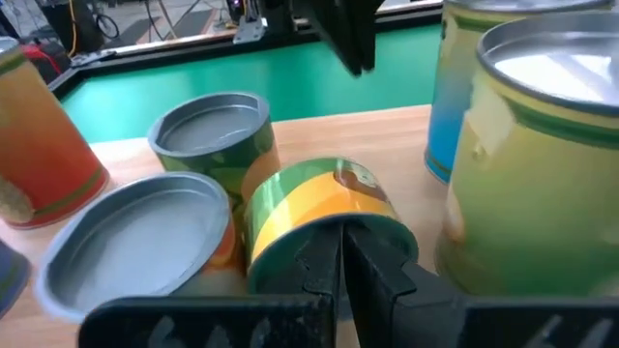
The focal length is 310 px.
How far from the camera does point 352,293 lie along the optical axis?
0.283ft

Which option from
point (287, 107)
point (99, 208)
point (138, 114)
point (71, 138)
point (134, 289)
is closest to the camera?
point (134, 289)

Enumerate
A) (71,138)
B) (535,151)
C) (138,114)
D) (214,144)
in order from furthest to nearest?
(138,114) → (71,138) → (214,144) → (535,151)

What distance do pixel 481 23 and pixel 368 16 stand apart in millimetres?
48

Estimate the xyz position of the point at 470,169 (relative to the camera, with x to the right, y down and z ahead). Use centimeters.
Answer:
(5.0, -0.2, 9.9)

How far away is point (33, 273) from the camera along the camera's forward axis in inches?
6.85

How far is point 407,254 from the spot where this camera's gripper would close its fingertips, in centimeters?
2.5

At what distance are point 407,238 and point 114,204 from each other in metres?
0.115

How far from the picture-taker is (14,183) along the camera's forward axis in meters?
0.182

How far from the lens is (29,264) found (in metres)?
0.178

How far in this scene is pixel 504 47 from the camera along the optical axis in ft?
0.332

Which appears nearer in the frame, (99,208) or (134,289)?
(134,289)

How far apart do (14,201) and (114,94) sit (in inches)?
13.88

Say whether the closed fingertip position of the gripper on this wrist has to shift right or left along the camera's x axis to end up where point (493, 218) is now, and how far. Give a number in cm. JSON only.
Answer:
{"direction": "right", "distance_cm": 4.7}

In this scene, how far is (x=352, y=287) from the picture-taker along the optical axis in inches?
3.38

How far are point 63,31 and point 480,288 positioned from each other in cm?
476.7

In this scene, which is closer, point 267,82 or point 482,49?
point 482,49

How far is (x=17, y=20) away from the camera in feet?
11.512

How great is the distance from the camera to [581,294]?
0.097m

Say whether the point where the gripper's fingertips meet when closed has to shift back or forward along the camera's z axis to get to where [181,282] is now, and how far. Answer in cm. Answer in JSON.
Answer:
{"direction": "back", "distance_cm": 1.8}

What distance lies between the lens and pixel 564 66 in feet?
0.290

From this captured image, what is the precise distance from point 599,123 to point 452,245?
0.233 ft

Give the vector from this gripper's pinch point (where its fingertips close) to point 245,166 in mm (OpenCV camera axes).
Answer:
(-43, -24, 46)

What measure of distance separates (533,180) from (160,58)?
61.4 centimetres

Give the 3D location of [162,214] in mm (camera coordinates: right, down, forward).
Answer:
(-60, 15, 124)

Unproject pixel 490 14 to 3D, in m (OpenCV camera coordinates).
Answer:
(0.071, -0.065, 0.123)
